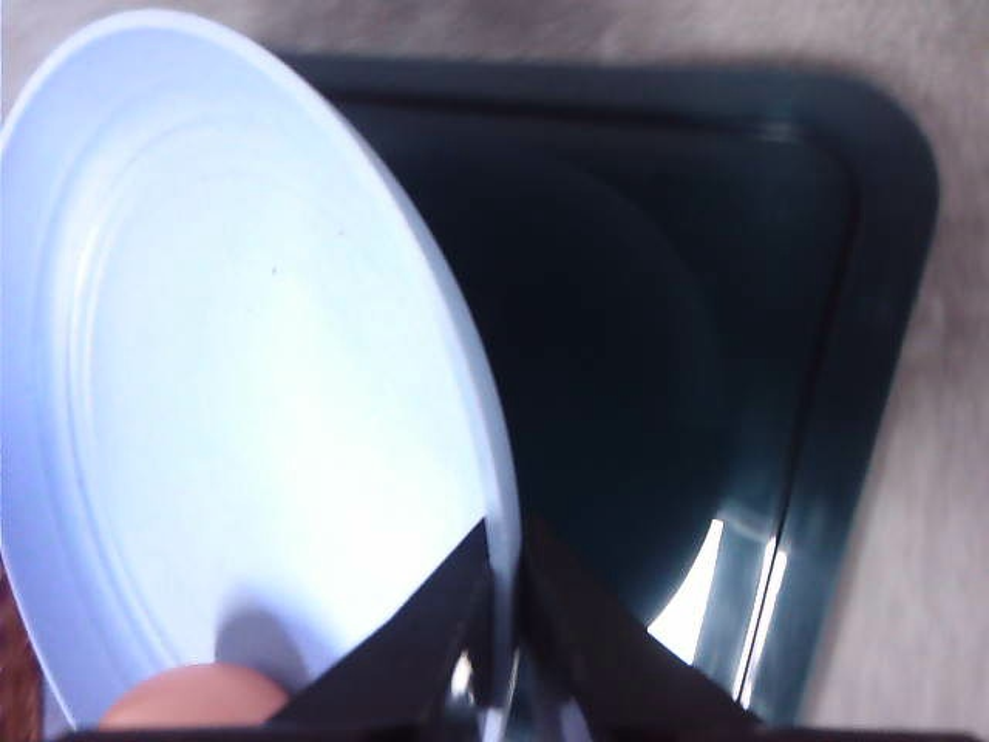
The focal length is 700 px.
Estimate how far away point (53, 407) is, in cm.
21.3
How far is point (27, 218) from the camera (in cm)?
18.8
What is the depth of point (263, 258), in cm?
15.6
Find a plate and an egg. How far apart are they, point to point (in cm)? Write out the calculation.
Plate: pixel (255, 439), depth ≈ 17.3 cm
Egg: pixel (218, 694), depth ≈ 17.5 cm
Gap across the image ≈ 6.4 cm
Depth gap = 17.5 - 17.3 = 0.2 cm
Distance = √(gap across the image² + depth gap²) = √(6.4² + 0.2²) = 6.4 cm
